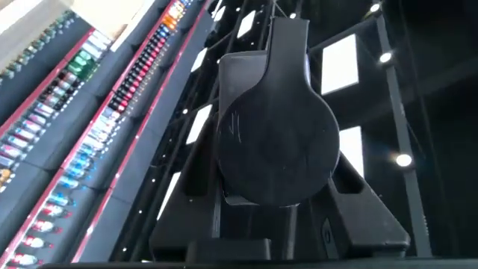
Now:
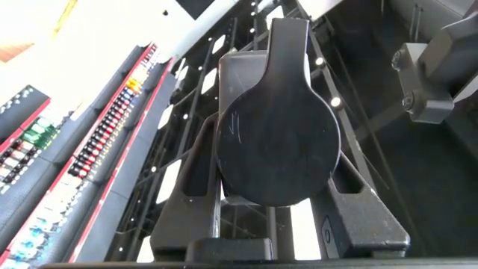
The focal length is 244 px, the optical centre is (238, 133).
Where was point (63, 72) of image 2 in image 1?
out of view
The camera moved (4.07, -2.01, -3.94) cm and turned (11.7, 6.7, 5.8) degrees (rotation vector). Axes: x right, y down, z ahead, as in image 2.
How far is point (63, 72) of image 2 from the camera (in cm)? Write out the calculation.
Match in image 1: out of view, so can't triangulate
Depth ≈ 78.5 cm
